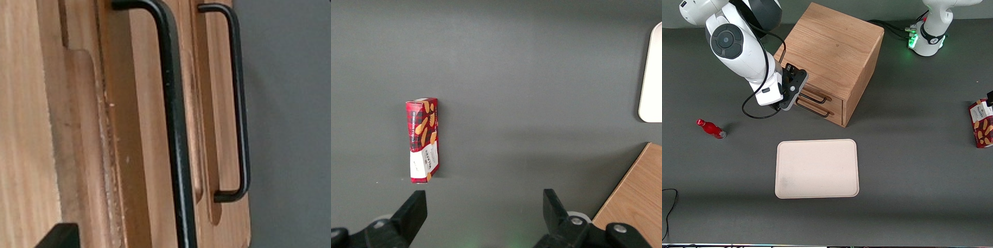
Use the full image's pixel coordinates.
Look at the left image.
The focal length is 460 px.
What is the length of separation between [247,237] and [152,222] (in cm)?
26.3

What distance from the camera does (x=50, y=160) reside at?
20.3 cm

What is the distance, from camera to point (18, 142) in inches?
8.16

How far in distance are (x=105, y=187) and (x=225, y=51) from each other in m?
0.23

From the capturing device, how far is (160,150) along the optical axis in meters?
0.30

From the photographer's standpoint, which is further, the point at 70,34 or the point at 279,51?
the point at 279,51

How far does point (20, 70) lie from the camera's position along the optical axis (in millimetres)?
200

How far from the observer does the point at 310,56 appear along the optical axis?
0.47m

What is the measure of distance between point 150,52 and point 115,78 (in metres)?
0.05

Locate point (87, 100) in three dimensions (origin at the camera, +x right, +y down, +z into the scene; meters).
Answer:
(-0.037, -0.012, 0.230)

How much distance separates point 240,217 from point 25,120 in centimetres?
33.3

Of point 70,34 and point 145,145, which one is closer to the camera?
point 70,34

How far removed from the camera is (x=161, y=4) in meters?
0.24

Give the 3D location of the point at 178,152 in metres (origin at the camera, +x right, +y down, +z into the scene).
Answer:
(0.008, 0.014, 0.243)

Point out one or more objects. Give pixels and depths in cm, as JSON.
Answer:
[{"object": "thin black bar handle", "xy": [174, 134], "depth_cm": 24.3}]

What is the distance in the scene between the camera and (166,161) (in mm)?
312

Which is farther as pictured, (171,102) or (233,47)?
(233,47)

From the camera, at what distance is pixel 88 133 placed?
0.23 metres
